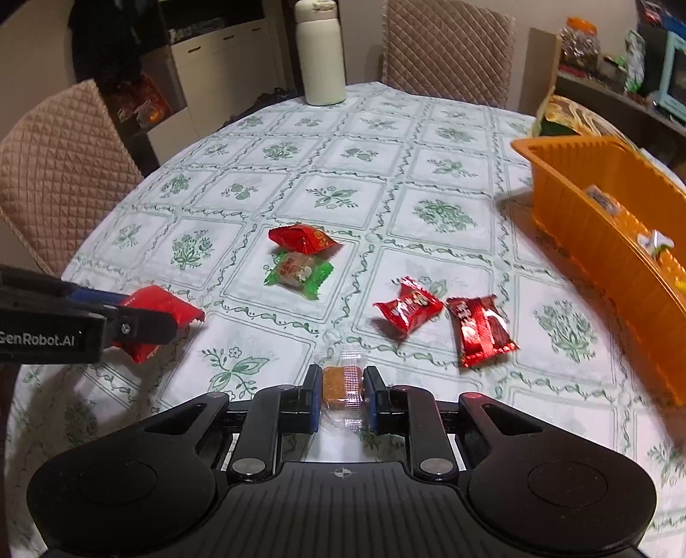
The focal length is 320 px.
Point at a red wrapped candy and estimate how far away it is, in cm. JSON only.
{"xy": [302, 238], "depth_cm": 22.1}
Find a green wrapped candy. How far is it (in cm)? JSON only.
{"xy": [298, 273], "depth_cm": 20.7}
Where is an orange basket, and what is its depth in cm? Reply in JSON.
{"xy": [600, 262], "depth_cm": 17.9}
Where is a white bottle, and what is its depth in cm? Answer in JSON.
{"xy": [320, 52], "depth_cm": 37.8}
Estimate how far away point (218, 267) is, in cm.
24.0
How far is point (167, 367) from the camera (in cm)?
18.8
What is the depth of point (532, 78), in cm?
75.5
